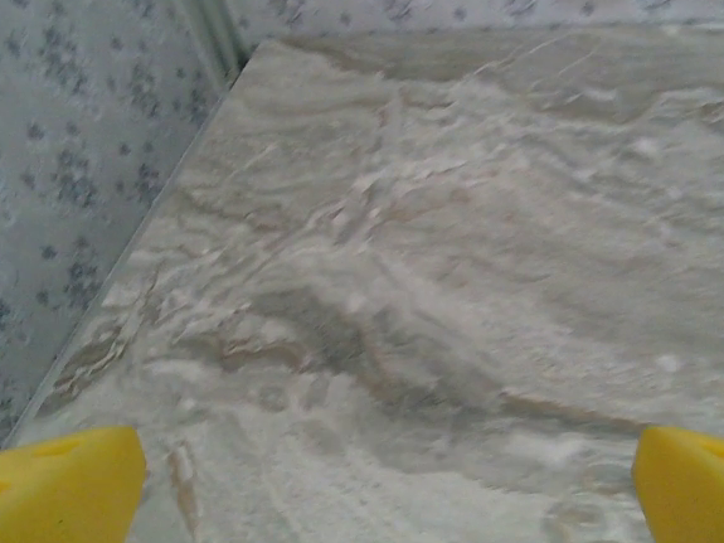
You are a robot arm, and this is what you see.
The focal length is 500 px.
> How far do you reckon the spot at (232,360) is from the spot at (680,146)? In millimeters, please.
about 337 millimeters
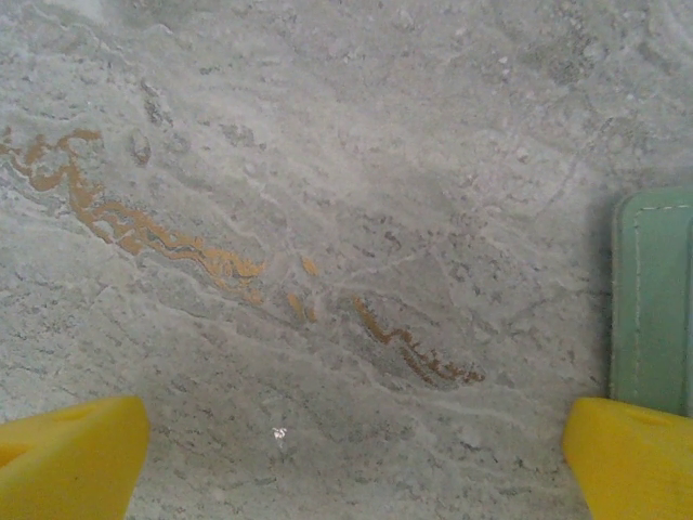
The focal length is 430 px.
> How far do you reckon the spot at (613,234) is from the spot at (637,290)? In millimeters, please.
about 12 millimeters
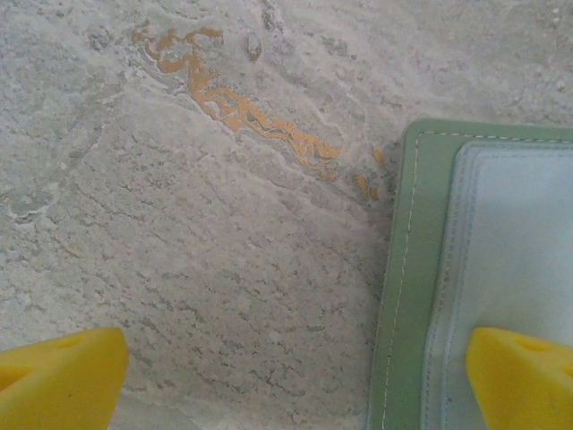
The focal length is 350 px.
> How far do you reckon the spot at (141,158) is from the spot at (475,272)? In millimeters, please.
about 98 millimeters
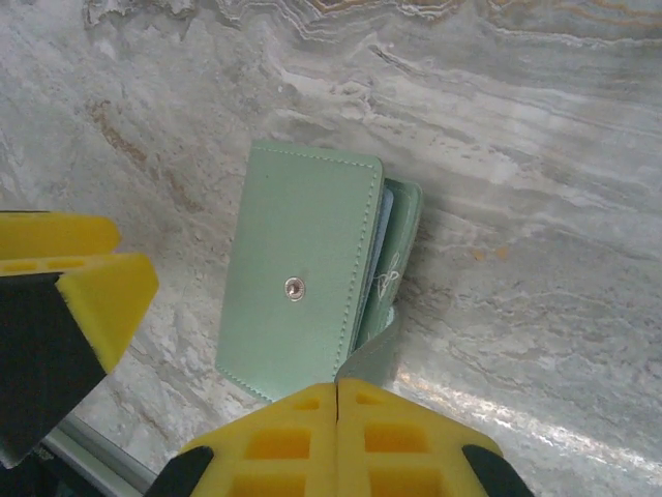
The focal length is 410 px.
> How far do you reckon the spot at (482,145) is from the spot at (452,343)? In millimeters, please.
about 71 millimeters
